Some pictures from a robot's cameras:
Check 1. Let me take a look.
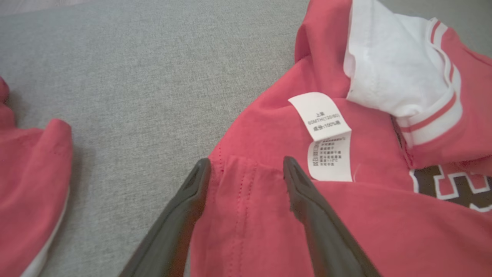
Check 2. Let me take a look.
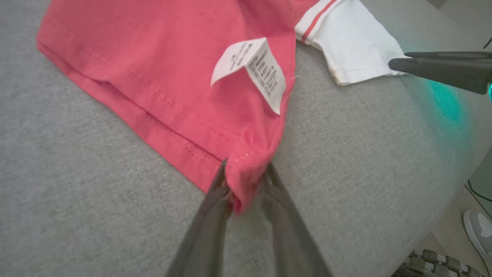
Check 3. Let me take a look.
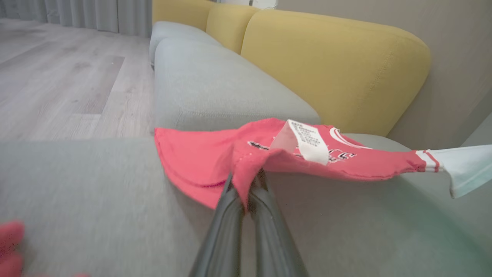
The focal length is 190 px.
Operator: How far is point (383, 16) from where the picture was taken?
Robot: About 82.5 centimeters
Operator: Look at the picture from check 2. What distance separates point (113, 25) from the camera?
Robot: About 11.6 centimeters
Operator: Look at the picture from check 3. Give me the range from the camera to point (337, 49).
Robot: About 71.7 centimeters
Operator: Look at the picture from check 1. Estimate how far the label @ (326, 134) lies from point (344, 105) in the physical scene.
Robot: About 2.6 centimeters
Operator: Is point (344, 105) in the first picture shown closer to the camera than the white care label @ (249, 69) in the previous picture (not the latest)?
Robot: No
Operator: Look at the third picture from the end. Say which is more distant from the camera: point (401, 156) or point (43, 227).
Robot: Point (401, 156)
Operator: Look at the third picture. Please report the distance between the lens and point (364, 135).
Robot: About 59.7 centimeters
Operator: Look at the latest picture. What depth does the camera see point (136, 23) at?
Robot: About 285.5 centimeters
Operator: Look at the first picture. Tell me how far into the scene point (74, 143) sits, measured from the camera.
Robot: About 11.5 centimeters
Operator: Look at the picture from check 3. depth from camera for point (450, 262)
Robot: About 21.8 centimeters
